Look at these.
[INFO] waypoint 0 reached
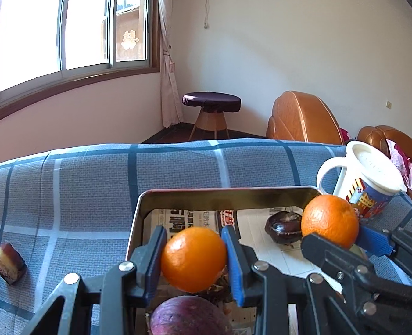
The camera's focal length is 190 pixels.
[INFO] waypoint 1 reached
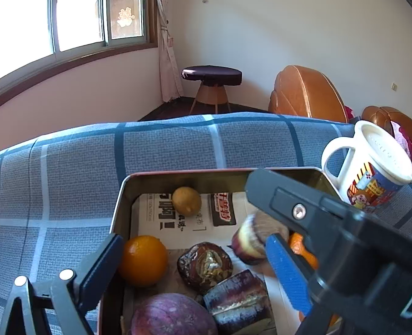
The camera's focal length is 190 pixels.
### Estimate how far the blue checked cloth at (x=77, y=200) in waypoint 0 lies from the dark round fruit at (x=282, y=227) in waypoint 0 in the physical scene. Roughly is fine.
9 inches.

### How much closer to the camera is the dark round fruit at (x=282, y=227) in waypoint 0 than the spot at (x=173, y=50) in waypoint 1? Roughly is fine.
72 inches.

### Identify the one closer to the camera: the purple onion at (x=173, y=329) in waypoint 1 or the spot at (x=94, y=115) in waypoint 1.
The purple onion at (x=173, y=329) in waypoint 1.

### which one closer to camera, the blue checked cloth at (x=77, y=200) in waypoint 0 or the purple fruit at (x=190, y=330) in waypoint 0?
The purple fruit.

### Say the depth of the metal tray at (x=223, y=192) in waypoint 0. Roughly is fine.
7 inches.

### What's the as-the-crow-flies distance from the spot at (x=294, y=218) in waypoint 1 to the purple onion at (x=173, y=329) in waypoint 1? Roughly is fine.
3 inches.

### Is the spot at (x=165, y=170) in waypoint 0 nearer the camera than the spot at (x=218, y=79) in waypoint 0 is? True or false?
True.

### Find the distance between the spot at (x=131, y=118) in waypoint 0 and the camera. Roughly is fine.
67 inches.

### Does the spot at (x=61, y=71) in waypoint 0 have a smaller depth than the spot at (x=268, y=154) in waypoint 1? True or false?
False.

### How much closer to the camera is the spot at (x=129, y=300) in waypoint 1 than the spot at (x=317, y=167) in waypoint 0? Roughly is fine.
6 inches.

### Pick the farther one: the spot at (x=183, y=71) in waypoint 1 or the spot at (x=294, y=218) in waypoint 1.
The spot at (x=183, y=71) in waypoint 1.

